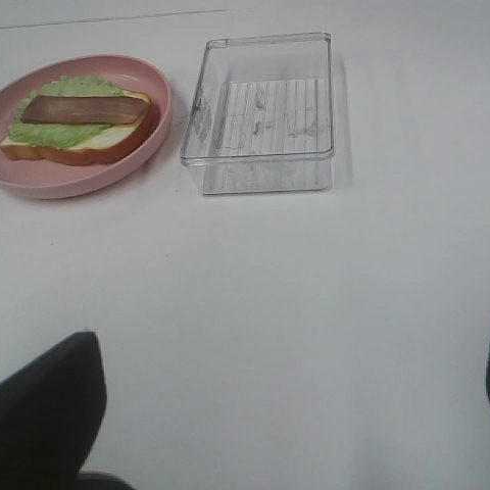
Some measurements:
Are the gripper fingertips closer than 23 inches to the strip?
yes
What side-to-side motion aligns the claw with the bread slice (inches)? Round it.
left by 6
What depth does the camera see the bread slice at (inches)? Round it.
19
